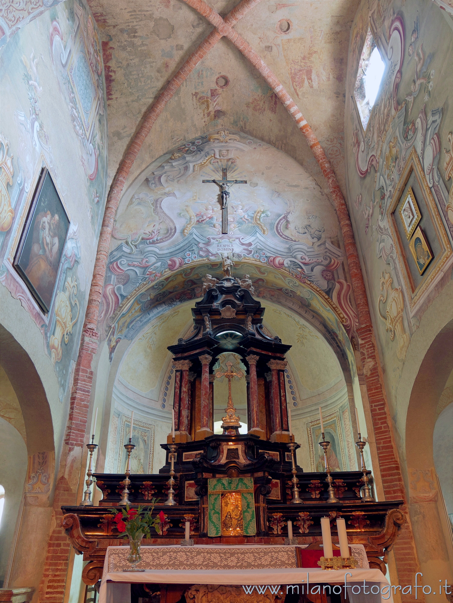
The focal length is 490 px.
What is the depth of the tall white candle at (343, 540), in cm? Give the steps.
Edges: (340, 518), (345, 558)
Actual size ≈ 32.6 cm
Size in pixels = √((345 − 340)² + (558 − 518)²) = 40 px
Depth = focal length × actual size / size in pixels = 490 × 32.6 / 40 = 399.4 cm
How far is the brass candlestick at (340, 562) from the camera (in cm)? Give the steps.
Edges: (317, 563), (358, 562)
Actual size ≈ 31.7 cm
Size in pixels = √((358 − 317)² + (563 − 562)²) = 41 px
Depth = focal length × actual size / size in pixels = 490 × 31.7 / 41 = 378.9 cm
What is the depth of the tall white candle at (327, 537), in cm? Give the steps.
Edges: (325, 516), (329, 558)
Actual size ≈ 33.5 cm
Size in pixels = √((329 − 325)² + (558 − 516)²) = 42 px
Depth = focal length × actual size / size in pixels = 490 × 33.5 / 42 = 390.8 cm
